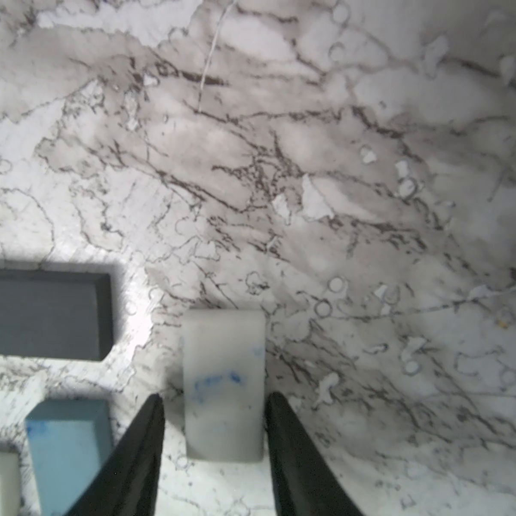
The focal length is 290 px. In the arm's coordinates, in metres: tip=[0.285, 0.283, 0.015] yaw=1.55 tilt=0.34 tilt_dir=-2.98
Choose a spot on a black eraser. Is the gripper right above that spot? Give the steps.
Black eraser: pixel (35, 314)
Going straight down, the gripper lands at: (218, 415)
Error right in the picture ~ -0.057 m
Error up in the picture ~ 0.033 m
Picture right, in the arm's axes = (cos(yaw), sin(yaw)) = (cos(1.55), sin(1.55)) = (0.021, 1.000)
Picture up, in the arm's axes = (-sin(yaw), cos(yaw)) = (-1.000, 0.021)
Move = error right * picture right + error up * picture up = -0.057 * (0.021, 1.000) + 0.033 * (-1.000, 0.021) = (-0.034, -0.056) m
New position = tip + move = (0.285, 0.283) + (-0.034, -0.056) = (0.251, 0.227) m
Distance to move = sqrt((-0.034)**2 + (-0.056)**2) = 0.066 m
Lined up (within 0.02 m)? 0.066 >= 0.02, so no
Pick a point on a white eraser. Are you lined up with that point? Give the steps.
White eraser: pixel (222, 348)
Going straight down, the gripper lands at: (218, 415)
Error right in the picture ~ 0.001 m
Error up in the picture ~ 0.025 m
Picture right, in the arm's axes = (cos(yaw), sin(yaw)) = (cos(1.55), sin(1.55)) = (0.021, 1.000)
Picture up, in the arm's axes = (-sin(yaw), cos(yaw)) = (-1.000, 0.021)
Move = error right * picture right + error up * picture up = 0.001 * (0.021, 1.000) + 0.025 * (-1.000, 0.021) = (-0.025, 0.002) m
New position = tip + move = (0.285, 0.283) + (-0.025, 0.002) = (0.260, 0.285) m
Distance to move = sqrt((-0.025)**2 + 0.002**2) = 0.025 m
Lined up (within 0.02 m)? 0.025 >= 0.02, so no
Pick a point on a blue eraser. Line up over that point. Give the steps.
Blue eraser: pixel (68, 442)
Going straight down, the gripper lands at: (218, 415)
Error right in the picture ~ -0.050 m
Error up in the picture ~ -0.009 m
Picture right, in the arm's axes = (cos(yaw), sin(yaw)) = (cos(1.55), sin(1.55)) = (0.021, 1.000)
Picture up, in the arm's axes = (-sin(yaw), cos(yaw)) = (-1.000, 0.021)
Move = error right * picture right + error up * picture up = -0.050 * (0.021, 1.000) + (-0.009) * (-1.000, 0.021) = (0.008, -0.050) m
New position = tip + move = (0.285, 0.283) + (0.008, -0.050) = (0.293, 0.233) m
Distance to move = sqrt(0.008**2 + (-0.050)**2) = 0.051 m
Lined up before moving (within 0.02 m)? 0.051 >= 0.02, so no
